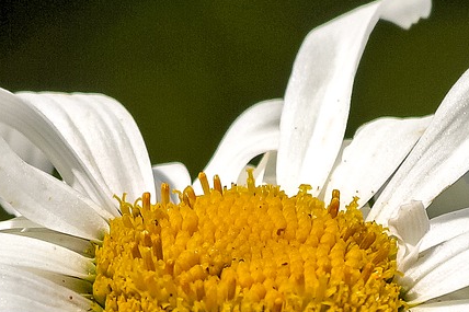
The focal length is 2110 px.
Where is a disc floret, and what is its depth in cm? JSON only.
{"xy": [248, 277], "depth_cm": 14.3}
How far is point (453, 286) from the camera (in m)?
0.15
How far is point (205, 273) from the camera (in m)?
0.14
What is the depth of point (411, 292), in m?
0.15
